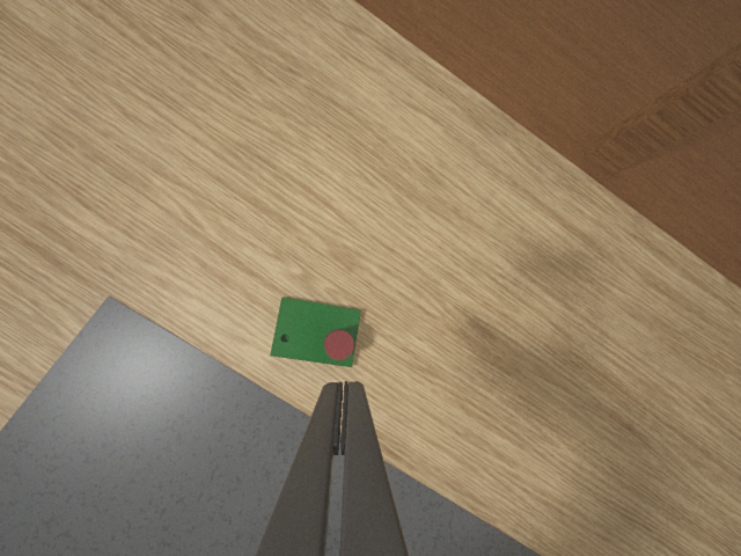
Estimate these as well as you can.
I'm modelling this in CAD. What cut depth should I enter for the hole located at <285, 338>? roughly 7 millimeters
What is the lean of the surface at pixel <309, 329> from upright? roughly 90°
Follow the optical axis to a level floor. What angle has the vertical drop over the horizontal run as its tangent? roughly 78°
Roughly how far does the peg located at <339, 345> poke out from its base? roughly 32 millimeters
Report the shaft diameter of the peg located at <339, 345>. roughly 26 millimeters
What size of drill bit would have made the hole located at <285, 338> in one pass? roughly 8 millimeters
